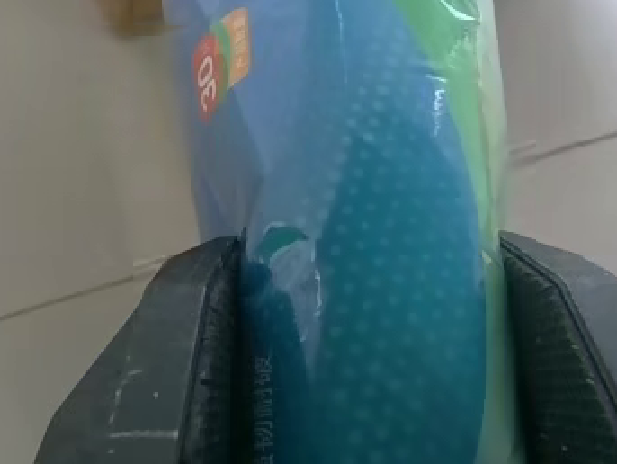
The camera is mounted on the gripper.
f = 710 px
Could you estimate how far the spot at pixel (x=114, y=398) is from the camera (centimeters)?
Approx. 6 cm

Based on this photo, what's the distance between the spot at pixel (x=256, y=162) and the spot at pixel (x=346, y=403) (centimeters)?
Approx. 3 cm

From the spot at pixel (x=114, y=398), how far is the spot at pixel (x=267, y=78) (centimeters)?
Approx. 4 cm

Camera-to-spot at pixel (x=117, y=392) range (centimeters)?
Approx. 6 cm

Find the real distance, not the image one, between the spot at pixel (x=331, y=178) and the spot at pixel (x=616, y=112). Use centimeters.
Approx. 21 cm

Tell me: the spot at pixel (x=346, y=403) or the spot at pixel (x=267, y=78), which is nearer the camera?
The spot at pixel (x=346, y=403)

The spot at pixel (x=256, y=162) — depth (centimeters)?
Approx. 8 cm

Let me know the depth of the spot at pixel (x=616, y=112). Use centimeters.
Approx. 26 cm

